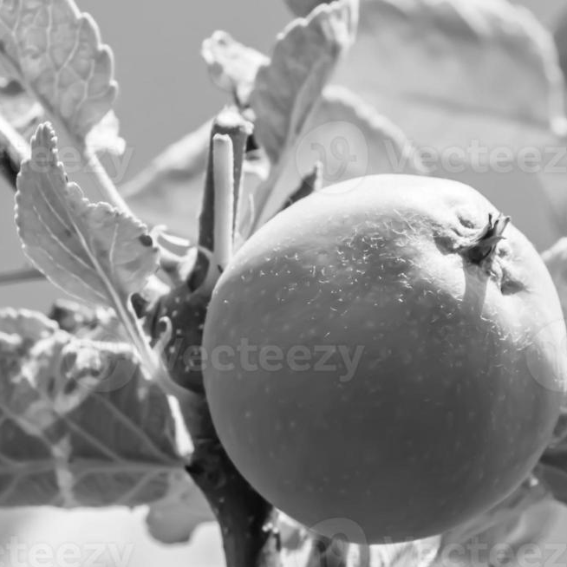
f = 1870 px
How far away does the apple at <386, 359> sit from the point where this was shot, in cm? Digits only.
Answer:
29.3
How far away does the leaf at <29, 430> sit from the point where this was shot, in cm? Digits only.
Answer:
35.3
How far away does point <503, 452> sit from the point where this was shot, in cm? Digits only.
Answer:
30.3
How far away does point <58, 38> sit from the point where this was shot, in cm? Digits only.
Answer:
33.6
